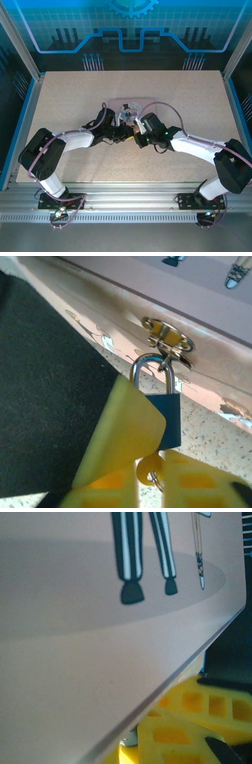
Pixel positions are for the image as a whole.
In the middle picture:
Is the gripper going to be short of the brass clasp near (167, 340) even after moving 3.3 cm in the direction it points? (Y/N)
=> N
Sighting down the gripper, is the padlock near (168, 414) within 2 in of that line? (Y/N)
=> Y
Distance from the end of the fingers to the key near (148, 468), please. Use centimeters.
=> 0.4 cm
